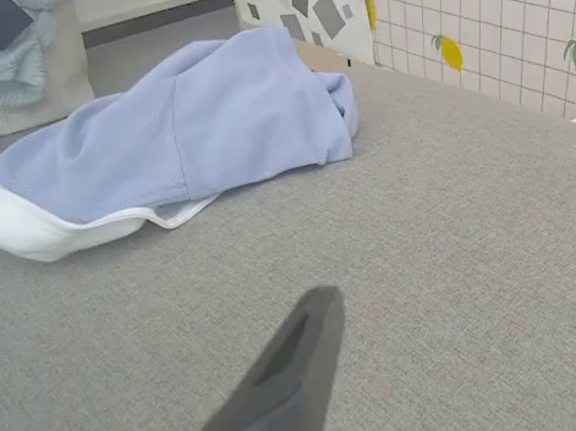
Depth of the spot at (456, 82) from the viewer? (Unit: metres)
Roughly 1.209 m.
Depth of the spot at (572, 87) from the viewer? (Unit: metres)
Roughly 0.983 m.
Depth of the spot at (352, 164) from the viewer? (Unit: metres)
Roughly 0.451 m.
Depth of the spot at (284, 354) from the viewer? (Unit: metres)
Roughly 0.095 m.
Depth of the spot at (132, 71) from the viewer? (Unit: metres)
Roughly 1.811 m.
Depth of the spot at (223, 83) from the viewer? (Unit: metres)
Roughly 0.471 m.
